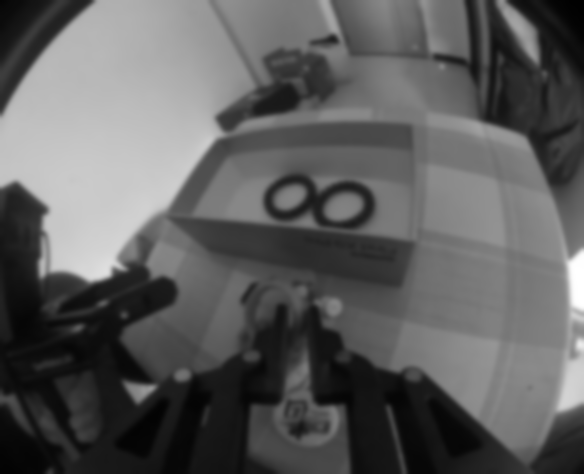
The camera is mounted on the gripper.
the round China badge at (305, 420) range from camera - 10.5 centimeters
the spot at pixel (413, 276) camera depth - 13.6 centimeters
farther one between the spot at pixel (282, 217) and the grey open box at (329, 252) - the spot at pixel (282, 217)
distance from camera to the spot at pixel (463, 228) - 13.6 centimeters
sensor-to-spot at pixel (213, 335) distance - 16.5 centimeters
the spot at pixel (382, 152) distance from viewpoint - 15.8 centimeters
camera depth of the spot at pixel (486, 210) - 13.4 centimeters
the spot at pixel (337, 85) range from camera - 126.1 centimeters
